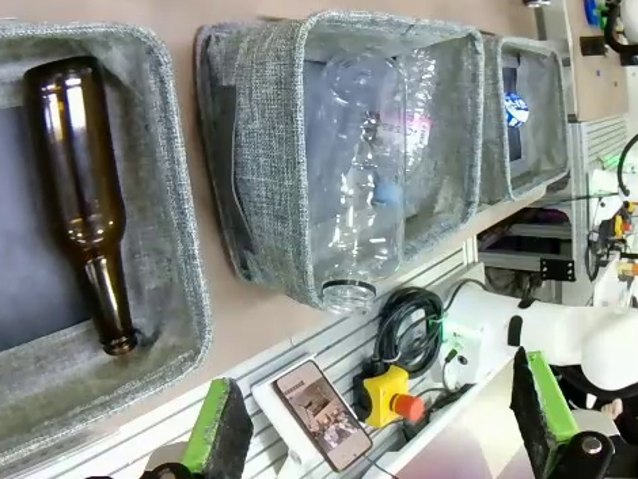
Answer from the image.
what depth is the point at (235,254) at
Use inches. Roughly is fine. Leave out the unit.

16

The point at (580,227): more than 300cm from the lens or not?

Nope

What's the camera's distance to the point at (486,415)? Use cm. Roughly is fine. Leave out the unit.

96

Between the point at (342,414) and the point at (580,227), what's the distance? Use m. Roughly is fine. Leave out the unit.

1.47

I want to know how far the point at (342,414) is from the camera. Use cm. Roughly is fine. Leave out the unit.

64

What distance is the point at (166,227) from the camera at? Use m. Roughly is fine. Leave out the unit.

0.32

